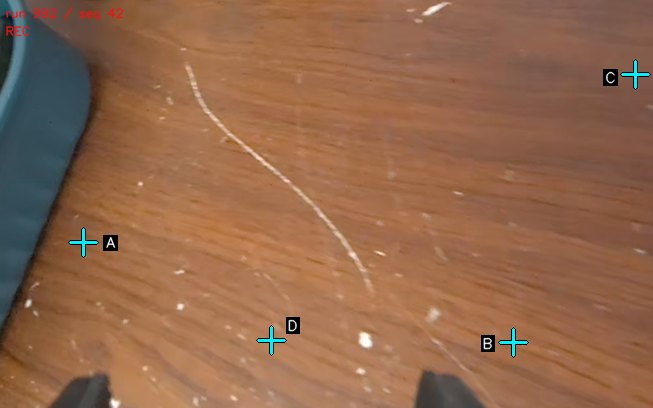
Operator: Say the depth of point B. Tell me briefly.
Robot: Somewhere near 21.7 cm.
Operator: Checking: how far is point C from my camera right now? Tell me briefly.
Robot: Close to 22.2 cm.
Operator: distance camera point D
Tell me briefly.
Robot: 24.0 cm.
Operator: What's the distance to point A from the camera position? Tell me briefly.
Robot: Maybe 27.4 cm.
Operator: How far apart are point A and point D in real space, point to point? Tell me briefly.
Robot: About 11.2 cm, straight-line.
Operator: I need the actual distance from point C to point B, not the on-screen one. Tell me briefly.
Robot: ~10.3 cm
